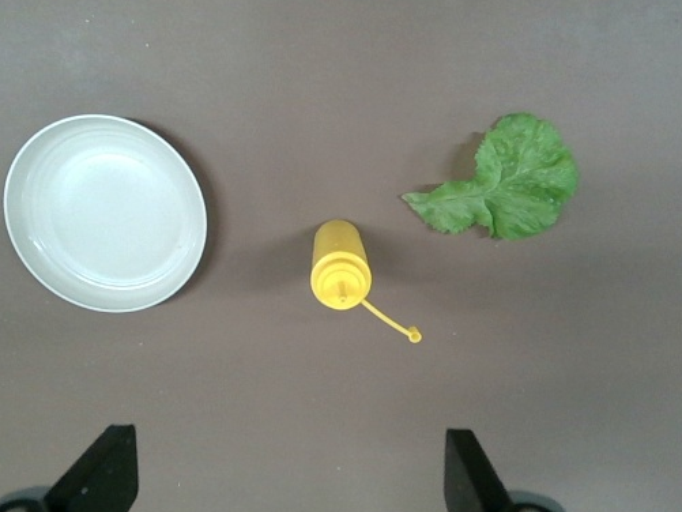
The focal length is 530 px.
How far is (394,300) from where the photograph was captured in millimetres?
567

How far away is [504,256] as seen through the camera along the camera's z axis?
21.90 inches

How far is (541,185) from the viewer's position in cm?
52.1

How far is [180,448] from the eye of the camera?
0.613 m

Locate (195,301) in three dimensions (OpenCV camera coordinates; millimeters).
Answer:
(-157, 49, 563)

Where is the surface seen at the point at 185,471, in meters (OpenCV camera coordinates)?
(-0.184, 0.256, 0.622)

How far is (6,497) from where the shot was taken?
2.055ft

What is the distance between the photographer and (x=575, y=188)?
0.522m

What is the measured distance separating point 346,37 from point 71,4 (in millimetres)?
258

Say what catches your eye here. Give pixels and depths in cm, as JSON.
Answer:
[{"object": "beige plate", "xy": [106, 213], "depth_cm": 52.8}, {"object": "yellow squeeze bottle", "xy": [341, 263], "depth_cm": 40.5}, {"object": "green lettuce leaf", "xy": [505, 180], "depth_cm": 52.3}]

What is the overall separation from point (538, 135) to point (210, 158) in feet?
1.062

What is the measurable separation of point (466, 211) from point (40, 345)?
482 mm

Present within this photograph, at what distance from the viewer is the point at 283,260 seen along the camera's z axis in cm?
55.2

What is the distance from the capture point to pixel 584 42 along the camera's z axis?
499 mm

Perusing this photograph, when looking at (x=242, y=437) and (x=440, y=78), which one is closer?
(x=440, y=78)

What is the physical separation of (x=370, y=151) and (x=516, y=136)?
142 mm

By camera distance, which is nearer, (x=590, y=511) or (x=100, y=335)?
(x=100, y=335)

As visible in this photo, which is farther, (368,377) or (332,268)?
(368,377)
